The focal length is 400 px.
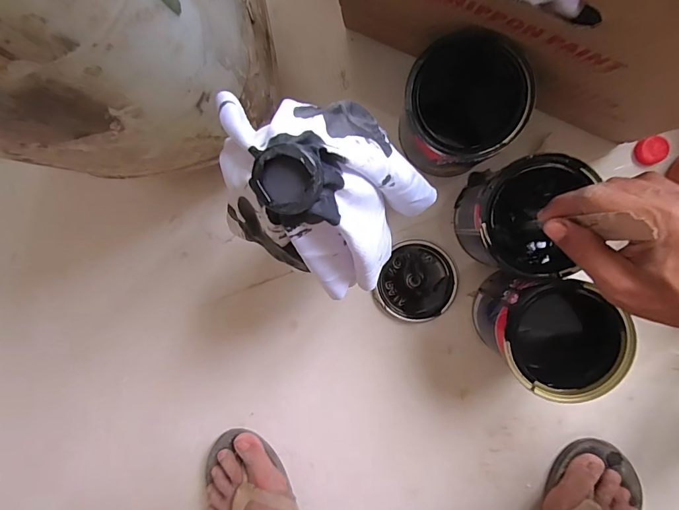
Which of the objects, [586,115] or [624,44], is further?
[586,115]

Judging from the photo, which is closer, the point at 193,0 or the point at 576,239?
the point at 193,0

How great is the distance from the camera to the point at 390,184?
0.237m

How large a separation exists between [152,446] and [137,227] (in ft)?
1.017

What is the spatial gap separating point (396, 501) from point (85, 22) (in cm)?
55.3

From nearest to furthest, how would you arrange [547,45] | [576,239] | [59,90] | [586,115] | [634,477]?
[59,90] → [576,239] → [547,45] → [586,115] → [634,477]

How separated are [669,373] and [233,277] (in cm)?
53.7

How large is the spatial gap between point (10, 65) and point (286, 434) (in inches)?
18.62

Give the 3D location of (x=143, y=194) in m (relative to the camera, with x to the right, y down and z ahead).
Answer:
(-0.254, -0.078, 0.515)

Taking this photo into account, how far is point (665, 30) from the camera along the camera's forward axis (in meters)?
0.254

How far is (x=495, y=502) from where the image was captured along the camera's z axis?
0.489 metres

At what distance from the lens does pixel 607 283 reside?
26.4 cm

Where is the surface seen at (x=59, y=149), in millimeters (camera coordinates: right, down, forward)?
(-195, -74, 277)

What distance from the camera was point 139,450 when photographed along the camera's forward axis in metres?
0.562

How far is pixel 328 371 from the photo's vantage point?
19.83 inches

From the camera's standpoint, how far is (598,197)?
257 mm

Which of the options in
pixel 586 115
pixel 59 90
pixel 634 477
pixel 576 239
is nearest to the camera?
pixel 59 90

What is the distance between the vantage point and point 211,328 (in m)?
0.534

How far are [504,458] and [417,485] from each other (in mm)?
113

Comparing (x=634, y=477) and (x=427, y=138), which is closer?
(x=427, y=138)

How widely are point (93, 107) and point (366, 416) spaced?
43.1 cm

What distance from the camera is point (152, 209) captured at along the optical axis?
0.526 metres

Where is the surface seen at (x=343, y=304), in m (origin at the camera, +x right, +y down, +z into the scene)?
(0.005, 0.061, 0.493)
